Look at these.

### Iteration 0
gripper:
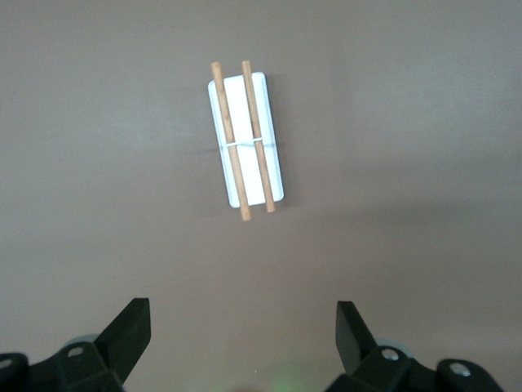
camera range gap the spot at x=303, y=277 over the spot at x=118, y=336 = 53.0 centimeters

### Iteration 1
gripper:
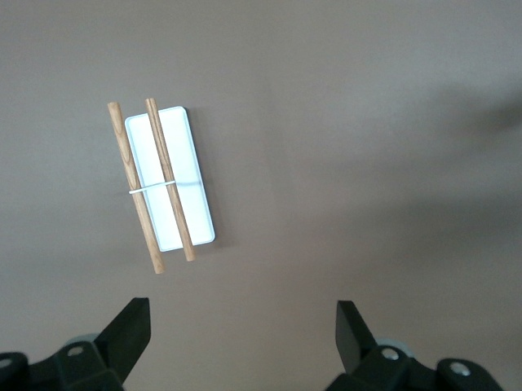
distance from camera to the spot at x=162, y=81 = 53.2 centimeters
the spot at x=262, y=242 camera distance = 57.3 centimeters
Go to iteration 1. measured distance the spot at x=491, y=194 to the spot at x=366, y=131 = 25.7 centimeters
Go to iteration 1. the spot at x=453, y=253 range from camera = 57.9 centimeters
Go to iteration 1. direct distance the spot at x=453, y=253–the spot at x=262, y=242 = 35.3 centimeters
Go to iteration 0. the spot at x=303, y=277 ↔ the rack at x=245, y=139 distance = 30.2 centimeters
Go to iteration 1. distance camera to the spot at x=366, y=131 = 54.7 centimeters
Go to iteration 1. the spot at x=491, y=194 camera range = 56.5 centimeters
